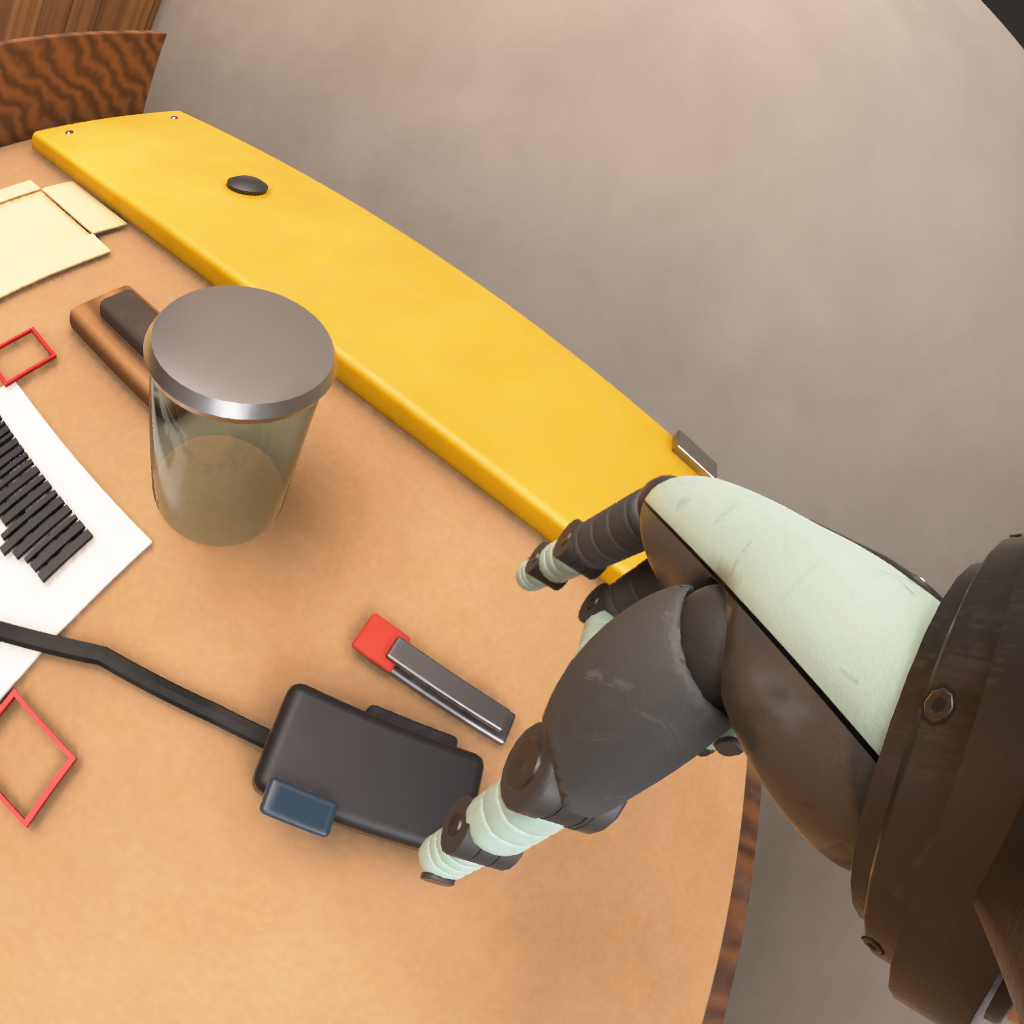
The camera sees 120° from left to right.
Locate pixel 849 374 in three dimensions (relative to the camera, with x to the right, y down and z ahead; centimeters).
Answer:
(69.2, -28.2, 80.8)

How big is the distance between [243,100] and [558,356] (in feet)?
3.855

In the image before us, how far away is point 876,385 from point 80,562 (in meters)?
1.206

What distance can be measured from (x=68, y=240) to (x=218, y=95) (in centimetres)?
103.6

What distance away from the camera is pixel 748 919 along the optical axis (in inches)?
34.64

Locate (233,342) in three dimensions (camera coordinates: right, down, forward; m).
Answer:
(-0.138, -0.084, 0.205)

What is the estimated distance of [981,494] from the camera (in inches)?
31.29

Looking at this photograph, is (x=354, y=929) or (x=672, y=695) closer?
(x=672, y=695)

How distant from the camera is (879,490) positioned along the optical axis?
0.913m

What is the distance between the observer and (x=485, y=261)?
3.100 feet

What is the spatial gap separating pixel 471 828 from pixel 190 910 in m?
0.199

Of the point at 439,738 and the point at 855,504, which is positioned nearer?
the point at 439,738

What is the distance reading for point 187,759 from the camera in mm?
195

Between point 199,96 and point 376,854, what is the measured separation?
5.573 ft

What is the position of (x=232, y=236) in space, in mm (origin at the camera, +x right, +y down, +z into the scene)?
(-303, -298, 410)

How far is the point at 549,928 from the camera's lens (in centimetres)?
23.2

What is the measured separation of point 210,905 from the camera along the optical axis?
0.154 metres

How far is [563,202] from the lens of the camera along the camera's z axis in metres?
0.820

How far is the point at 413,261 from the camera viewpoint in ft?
1.878

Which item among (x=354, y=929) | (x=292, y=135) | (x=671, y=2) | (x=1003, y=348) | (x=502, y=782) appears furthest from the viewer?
(x=292, y=135)

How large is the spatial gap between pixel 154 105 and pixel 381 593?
1.762m

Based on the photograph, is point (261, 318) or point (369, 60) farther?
point (369, 60)

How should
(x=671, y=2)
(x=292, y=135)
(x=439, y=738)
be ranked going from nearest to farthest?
1. (x=439, y=738)
2. (x=671, y=2)
3. (x=292, y=135)
